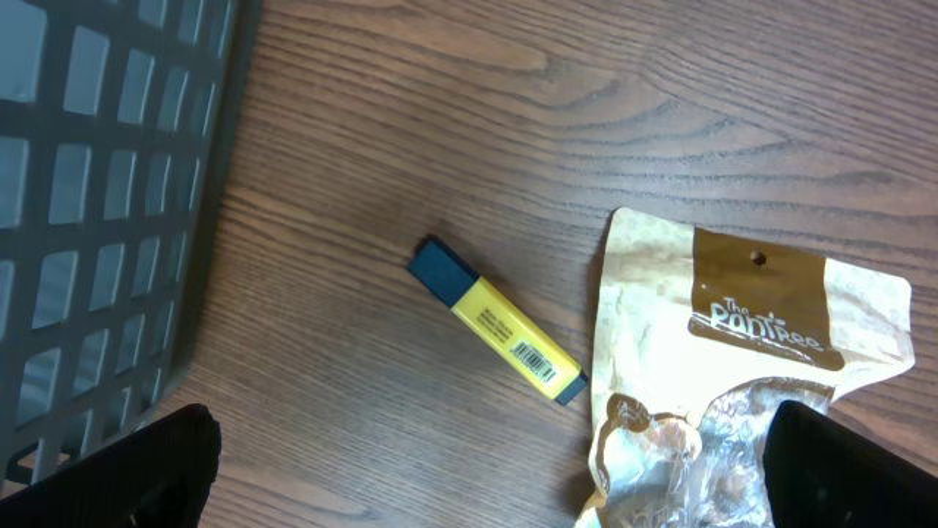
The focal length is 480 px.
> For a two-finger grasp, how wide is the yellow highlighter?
Something like 2.4 cm.
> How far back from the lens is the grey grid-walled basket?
That's 15.6 cm.
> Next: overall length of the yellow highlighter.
11.4 cm.
